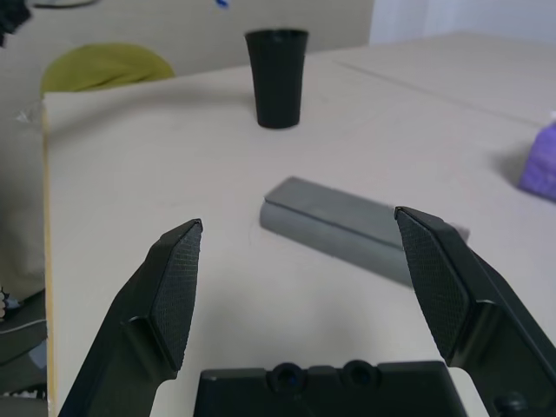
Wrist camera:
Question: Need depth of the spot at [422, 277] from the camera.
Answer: 11cm

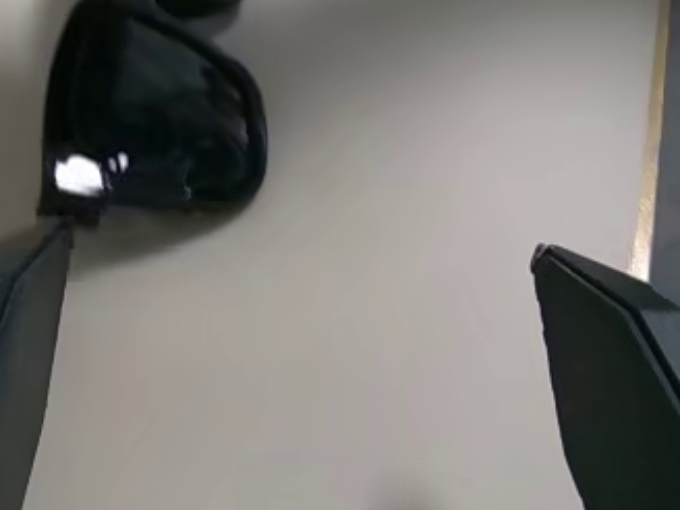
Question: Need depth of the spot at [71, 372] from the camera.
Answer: 16cm

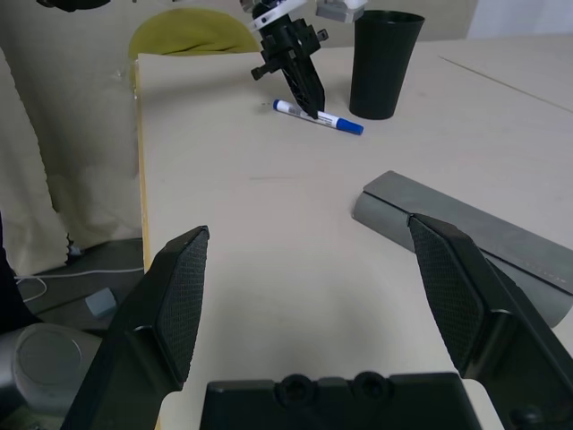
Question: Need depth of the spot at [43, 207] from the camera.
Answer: 104cm

